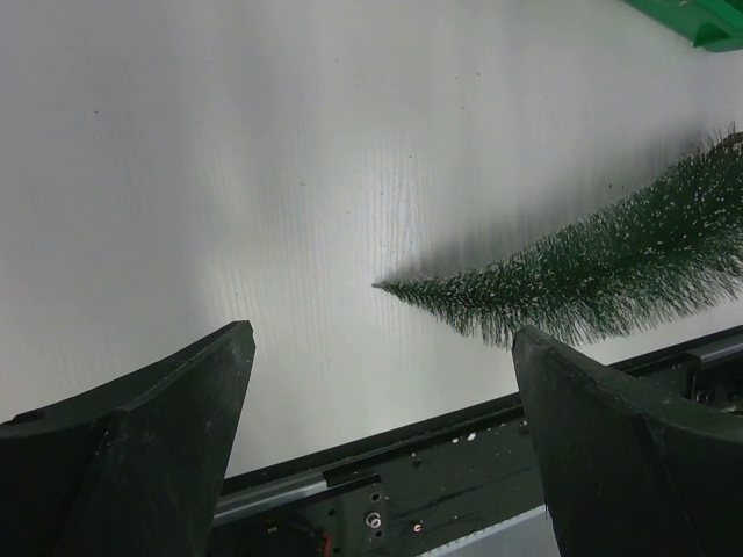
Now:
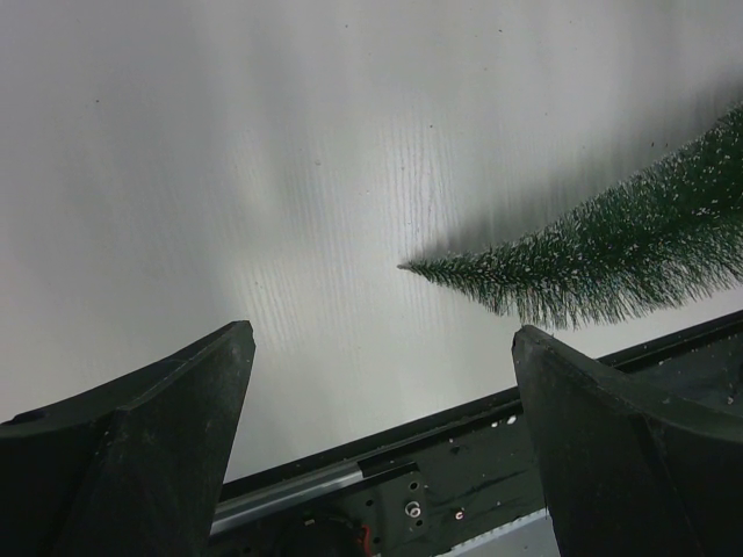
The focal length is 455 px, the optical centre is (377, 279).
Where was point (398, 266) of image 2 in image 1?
[372, 285]
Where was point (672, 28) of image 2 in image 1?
[630, 85]
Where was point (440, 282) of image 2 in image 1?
[411, 302]
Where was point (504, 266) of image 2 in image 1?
[471, 290]
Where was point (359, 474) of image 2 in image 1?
[323, 483]
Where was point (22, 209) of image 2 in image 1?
[12, 209]
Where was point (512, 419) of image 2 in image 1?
[472, 436]
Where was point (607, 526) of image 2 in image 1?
on the gripper
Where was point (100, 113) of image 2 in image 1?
[98, 122]
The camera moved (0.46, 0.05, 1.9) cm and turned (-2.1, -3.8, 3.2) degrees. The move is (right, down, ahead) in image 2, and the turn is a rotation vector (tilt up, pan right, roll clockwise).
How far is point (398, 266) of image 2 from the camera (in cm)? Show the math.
In image 1: (372, 285)
Lens distortion: small
With the camera's turn undone = (372, 285) rotated by (2.1, 3.8, -3.2) degrees = (402, 268)
Parallax in x = 402 − 398 = 4 px, too small to triangulate
Estimated depth ≈ 34.2 cm
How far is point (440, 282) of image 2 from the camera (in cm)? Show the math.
In image 1: (411, 302)
Lens distortion: small
With the camera's turn undone = (411, 302) rotated by (2.1, 3.8, -3.2) degrees = (442, 283)
Parallax in x = 442 − 440 = 2 px, too small to triangulate
Estimated depth ≈ 35.6 cm
